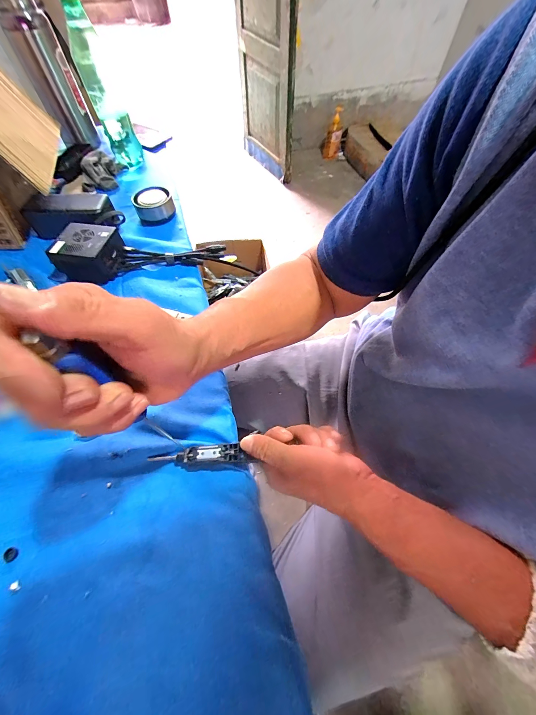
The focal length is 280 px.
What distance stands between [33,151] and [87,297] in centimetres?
48.1

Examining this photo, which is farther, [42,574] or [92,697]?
[42,574]

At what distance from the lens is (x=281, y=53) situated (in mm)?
1235

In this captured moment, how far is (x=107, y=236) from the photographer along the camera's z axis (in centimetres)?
40.5

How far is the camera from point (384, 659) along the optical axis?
288 millimetres

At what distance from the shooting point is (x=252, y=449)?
0.273 metres

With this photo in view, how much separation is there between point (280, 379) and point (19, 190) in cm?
54.8

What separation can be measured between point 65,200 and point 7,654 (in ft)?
1.809

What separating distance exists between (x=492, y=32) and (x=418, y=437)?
0.303 meters

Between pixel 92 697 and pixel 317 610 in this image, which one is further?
pixel 317 610

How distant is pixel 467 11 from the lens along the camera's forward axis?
4.896ft

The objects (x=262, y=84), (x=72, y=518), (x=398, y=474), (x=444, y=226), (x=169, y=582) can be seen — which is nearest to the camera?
(x=444, y=226)

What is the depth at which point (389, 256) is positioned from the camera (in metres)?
0.248

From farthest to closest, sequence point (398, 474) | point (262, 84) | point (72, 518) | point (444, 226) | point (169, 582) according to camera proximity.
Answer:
point (262, 84), point (398, 474), point (72, 518), point (169, 582), point (444, 226)

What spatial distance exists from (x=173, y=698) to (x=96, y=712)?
2.14 inches

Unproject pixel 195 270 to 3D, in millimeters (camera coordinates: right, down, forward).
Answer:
(-115, -136, 434)

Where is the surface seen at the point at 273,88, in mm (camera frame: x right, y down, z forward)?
(29, -1324, 1362)

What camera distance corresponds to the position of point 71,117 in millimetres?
582

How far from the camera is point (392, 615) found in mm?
291

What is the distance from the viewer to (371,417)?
333mm

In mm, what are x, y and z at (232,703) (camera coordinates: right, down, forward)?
(-26, 256, 204)

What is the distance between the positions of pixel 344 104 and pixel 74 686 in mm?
2334

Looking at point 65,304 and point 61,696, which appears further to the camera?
point 61,696
